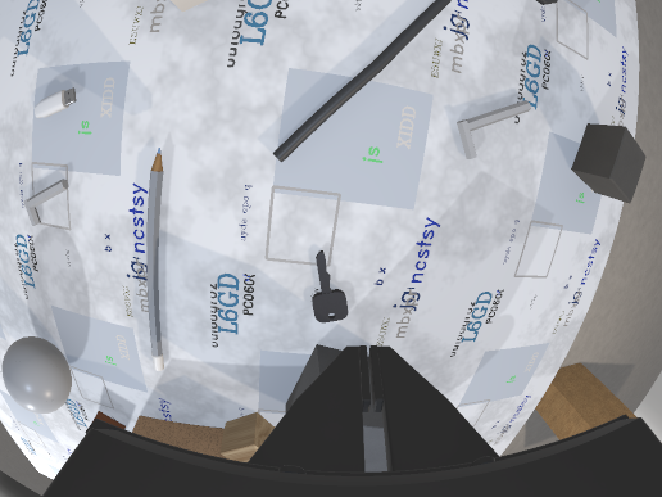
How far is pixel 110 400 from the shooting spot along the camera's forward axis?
0.190 meters

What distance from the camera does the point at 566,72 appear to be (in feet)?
0.445

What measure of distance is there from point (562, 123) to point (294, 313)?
0.198 metres

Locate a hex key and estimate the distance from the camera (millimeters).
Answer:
[486, 121], 138 millimeters

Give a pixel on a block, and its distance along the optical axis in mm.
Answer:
(244,437), 181 mm

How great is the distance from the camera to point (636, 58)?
5.21 inches

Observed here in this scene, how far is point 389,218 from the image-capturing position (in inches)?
6.19

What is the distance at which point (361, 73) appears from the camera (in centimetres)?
12.5

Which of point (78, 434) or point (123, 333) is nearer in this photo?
point (123, 333)

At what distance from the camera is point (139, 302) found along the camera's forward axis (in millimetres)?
161

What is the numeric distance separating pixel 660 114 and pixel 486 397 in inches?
86.19

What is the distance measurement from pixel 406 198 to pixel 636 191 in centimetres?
199.2

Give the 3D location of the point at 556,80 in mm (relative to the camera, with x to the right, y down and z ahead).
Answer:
(137, -97, 137)

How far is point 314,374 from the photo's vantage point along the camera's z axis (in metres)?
0.163

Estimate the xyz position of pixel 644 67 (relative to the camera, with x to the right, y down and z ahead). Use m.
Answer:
(1.770, -0.927, 0.915)

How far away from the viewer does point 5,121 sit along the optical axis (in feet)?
0.361

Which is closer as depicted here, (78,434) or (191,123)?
(191,123)

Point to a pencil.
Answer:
(154, 260)

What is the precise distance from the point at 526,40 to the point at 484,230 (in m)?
0.115

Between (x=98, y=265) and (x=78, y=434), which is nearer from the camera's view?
(x=98, y=265)
